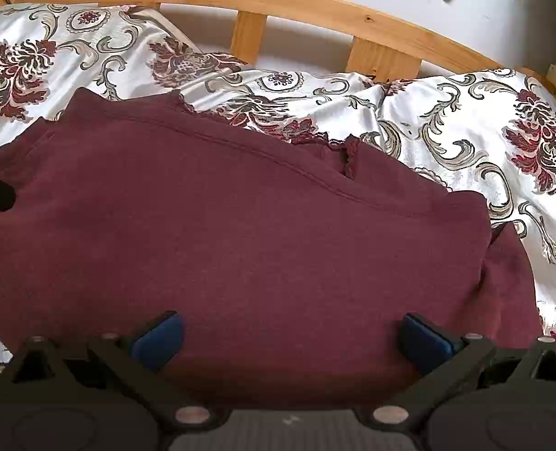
Operator: From the camera's point of view, which is nearer: the spot at pixel (x=287, y=201) or the spot at pixel (x=551, y=213)? Use a full sentence.
Robot: Of the spot at pixel (x=287, y=201) and the spot at pixel (x=551, y=213), the lower depth value goes to the spot at pixel (x=287, y=201).
Operator: What's the depth to the spot at pixel (x=105, y=68)? Use a full sentence.
Robot: The camera is separated from the spot at pixel (x=105, y=68) by 0.373 meters.
Operator: How far back from the lens is the spot at pixel (x=510, y=325)? Use a full sentence.
Robot: Measured from the camera, the spot at pixel (x=510, y=325) is 0.142 meters away.
Operator: What's the distance from my viewpoint to the spot at pixel (x=511, y=155)? Use a full sentence.
Robot: The spot at pixel (x=511, y=155) sits 0.302 meters from the camera.
Operator: What's the depth to the spot at pixel (x=373, y=59)? Use a full sentence.
Robot: The spot at pixel (x=373, y=59) has a depth from the camera of 0.490 meters.
Operator: How long would a straight line from the spot at pixel (x=287, y=201) to the spot at pixel (x=551, y=213) be? Use a full sentence.
Robot: Measured point to point, the spot at pixel (x=287, y=201) and the spot at pixel (x=551, y=213) are 0.273 meters apart.
Operator: depth of the spot at pixel (x=312, y=332)
Use a full sentence.
Robot: Relative to the camera, the spot at pixel (x=312, y=332) sits at a depth of 0.140 meters.
